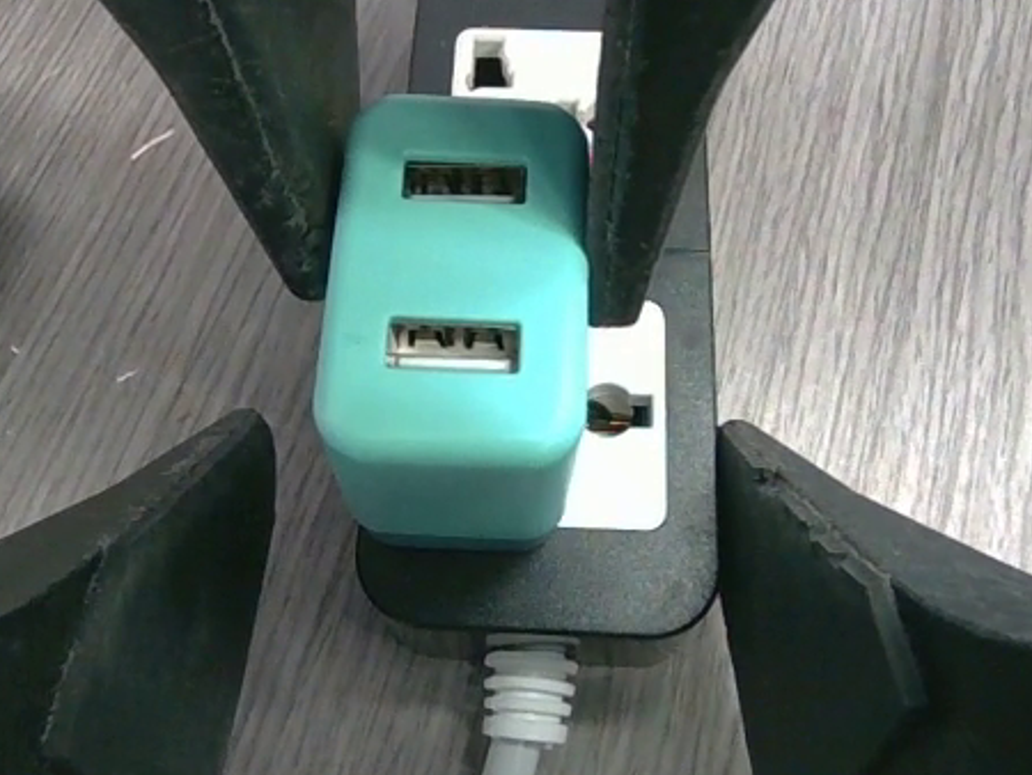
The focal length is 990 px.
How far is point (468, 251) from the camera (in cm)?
9.6
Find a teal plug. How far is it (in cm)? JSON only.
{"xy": [448, 406], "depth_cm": 9.0}
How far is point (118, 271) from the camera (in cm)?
18.3
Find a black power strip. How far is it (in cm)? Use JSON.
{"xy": [597, 588], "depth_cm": 12.7}
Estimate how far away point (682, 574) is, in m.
0.128
